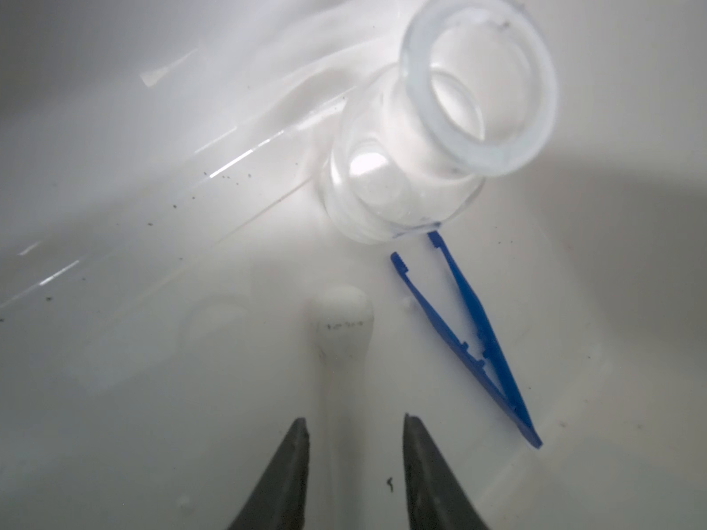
Of pixel column 317, row 123 and pixel column 265, row 478, nearest the camera position is pixel column 265, row 478.
Between pixel column 273, row 119 and pixel column 265, row 478, the distance is 12 cm.
The distance from the camera to pixel column 346, row 382 is 12 cm.
In the comparison between pixel column 389, row 294 and pixel column 567, row 344, the closer to the camera is pixel column 389, row 294.
Seen from the camera, pixel column 273, row 119 lies at a depth of 12 cm.
The real-world distance between pixel column 151, row 270 and pixel column 389, row 294 is approximately 9 cm.
